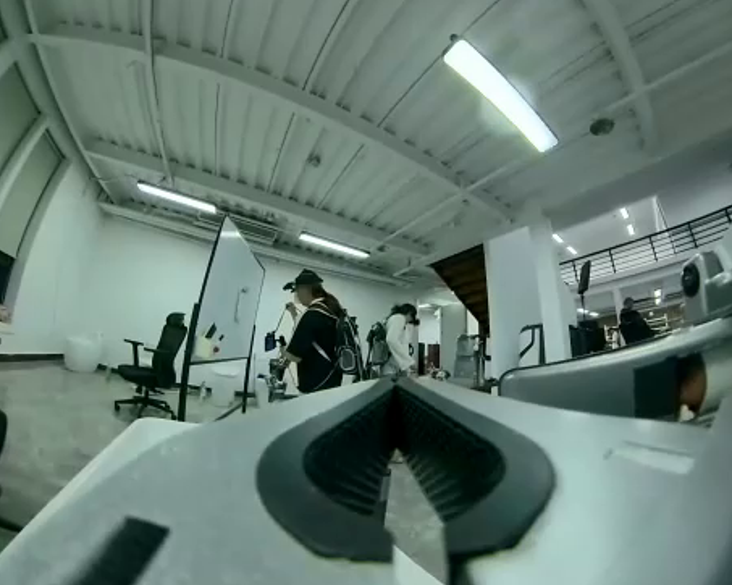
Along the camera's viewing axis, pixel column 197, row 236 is 356.1cm out.
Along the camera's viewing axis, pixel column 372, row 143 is 186.9cm out.
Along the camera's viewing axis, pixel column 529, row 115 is 119.7cm out.
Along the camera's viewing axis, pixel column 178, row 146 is 218.5cm out.
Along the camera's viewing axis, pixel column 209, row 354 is 122.1cm out.
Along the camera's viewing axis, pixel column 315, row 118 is 165.6cm out.
